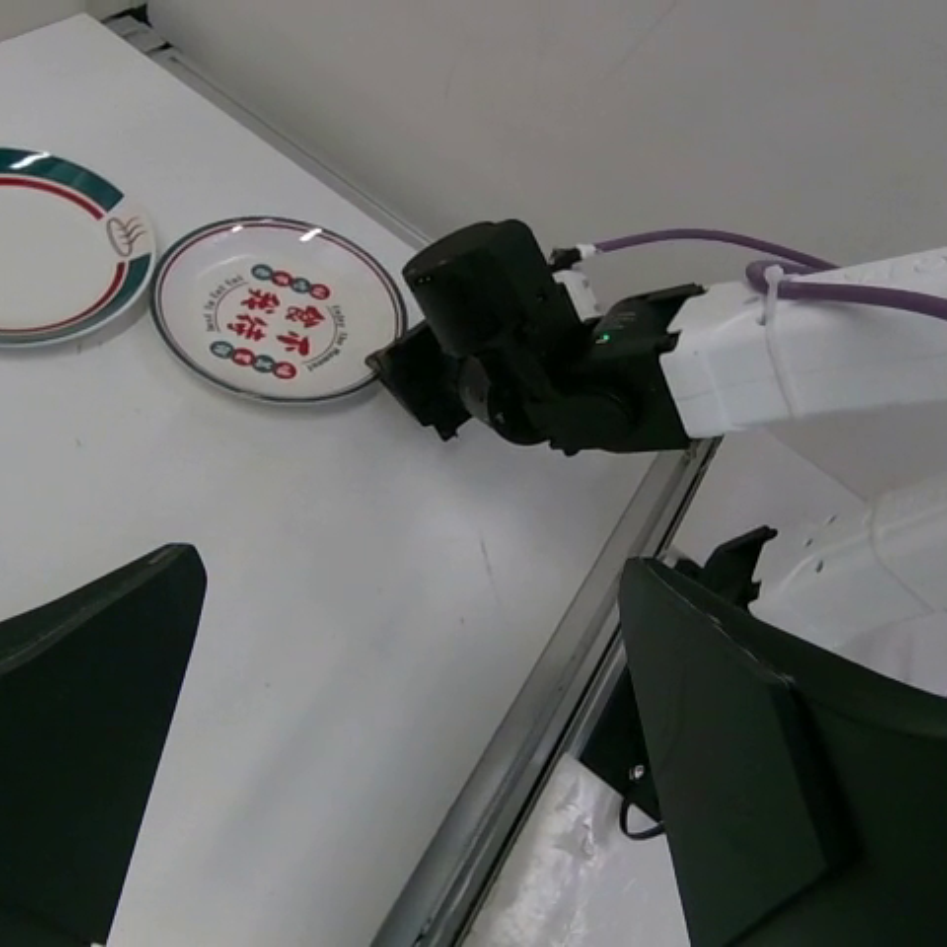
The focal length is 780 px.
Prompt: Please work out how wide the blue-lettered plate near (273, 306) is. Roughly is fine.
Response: Approximately 20 cm.

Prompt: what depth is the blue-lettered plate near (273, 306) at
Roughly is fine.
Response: Its depth is about 63 cm.

